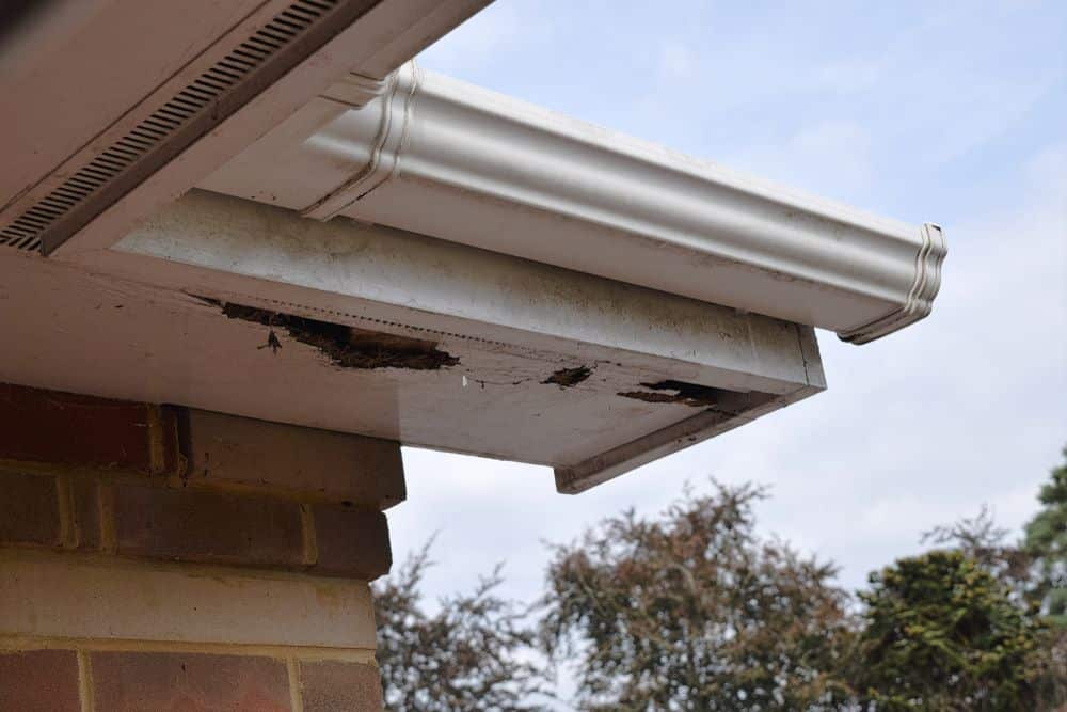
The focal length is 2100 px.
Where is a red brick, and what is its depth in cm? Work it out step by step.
Pixel: (207, 527)
Opposite edges: (115, 517), (301, 536)
Span in the image = √((301 - 115)² + (536 - 517)²) = 187 px
Actual span ≈ 20.5 cm
Depth = focal length · actual span / span in the image = 2100 · 20.5 / 187 = 230.2 cm
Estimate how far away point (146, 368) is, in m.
2.200
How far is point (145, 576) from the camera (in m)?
2.240
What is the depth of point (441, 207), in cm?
198.6
